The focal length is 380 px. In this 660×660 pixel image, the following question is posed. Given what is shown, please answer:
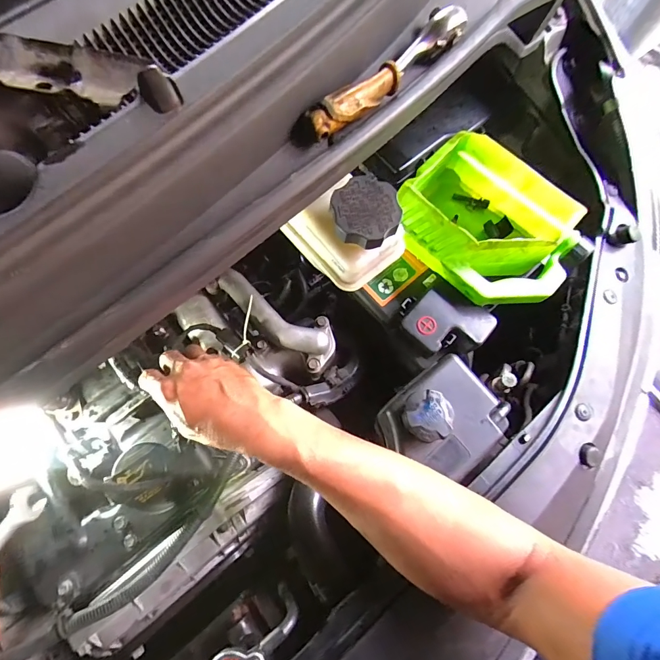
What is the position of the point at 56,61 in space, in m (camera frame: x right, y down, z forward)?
(-0.178, -0.175, 0.249)

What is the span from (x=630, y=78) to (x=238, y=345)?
2.575 meters

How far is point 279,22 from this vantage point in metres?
0.254

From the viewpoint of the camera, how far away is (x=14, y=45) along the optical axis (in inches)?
9.57

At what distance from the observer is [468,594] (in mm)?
300

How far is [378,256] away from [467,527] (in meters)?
0.237

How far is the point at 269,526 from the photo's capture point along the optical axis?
1.497ft

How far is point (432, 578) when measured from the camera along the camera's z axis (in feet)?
1.006

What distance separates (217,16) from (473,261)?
34.6cm

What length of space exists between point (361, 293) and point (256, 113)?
0.279 m

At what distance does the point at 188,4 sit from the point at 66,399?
439 millimetres

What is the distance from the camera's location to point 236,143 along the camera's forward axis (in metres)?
0.261

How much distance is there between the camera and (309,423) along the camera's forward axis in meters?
0.337

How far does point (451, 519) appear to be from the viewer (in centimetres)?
30.5

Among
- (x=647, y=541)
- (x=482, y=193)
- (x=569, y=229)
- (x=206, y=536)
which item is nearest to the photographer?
(x=206, y=536)

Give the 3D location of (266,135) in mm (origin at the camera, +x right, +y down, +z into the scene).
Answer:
(-46, -142, 278)

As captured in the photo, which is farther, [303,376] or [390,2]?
[303,376]

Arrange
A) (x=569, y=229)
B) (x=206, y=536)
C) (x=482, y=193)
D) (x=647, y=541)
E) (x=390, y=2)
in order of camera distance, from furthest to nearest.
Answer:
(x=647, y=541)
(x=482, y=193)
(x=569, y=229)
(x=206, y=536)
(x=390, y=2)

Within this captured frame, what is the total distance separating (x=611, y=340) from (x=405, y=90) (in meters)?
0.366

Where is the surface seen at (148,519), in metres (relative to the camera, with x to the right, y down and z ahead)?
(-0.194, 0.203, 0.410)

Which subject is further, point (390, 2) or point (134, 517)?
point (134, 517)

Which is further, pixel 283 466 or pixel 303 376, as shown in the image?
pixel 303 376

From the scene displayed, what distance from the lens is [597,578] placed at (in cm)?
26.2
